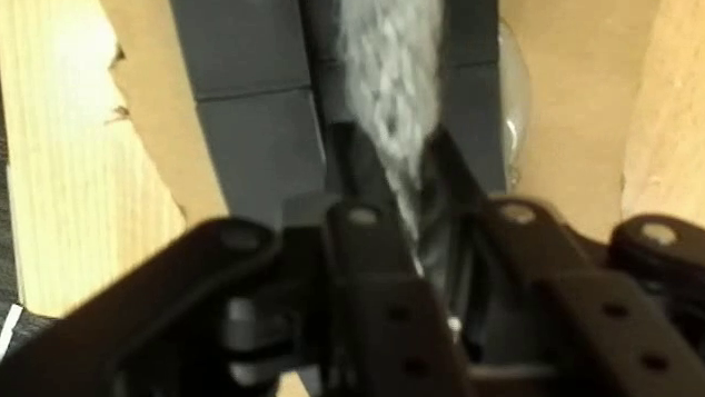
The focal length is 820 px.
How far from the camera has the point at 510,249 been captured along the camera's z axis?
122 millimetres

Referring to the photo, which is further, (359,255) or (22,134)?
(22,134)

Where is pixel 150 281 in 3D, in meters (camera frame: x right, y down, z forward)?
(-0.027, 0.011, 0.107)

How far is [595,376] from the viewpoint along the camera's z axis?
0.092 meters

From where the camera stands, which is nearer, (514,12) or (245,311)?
(245,311)

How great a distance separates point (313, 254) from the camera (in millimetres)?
126

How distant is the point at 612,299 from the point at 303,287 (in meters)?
0.042

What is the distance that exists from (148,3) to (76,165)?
113 mm

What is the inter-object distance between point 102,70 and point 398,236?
0.160 metres

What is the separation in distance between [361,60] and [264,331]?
0.055 metres

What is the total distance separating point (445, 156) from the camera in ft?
0.507

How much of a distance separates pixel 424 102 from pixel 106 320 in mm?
77

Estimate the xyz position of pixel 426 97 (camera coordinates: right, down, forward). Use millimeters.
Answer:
(13, -19, 152)

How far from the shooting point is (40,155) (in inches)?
10.71

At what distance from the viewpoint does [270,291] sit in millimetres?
118

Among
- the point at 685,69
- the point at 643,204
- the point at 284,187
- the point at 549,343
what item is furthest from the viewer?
the point at 643,204

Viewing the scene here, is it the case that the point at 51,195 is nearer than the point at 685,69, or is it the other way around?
the point at 685,69

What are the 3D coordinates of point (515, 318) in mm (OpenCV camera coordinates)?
(22, 16, 114)

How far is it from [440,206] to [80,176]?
17.0 cm

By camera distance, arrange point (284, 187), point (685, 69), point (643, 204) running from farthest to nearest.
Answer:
1. point (643, 204)
2. point (685, 69)
3. point (284, 187)

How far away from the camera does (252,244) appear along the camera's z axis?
117mm

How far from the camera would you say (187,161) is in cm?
19.9

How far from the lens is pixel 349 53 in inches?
5.99
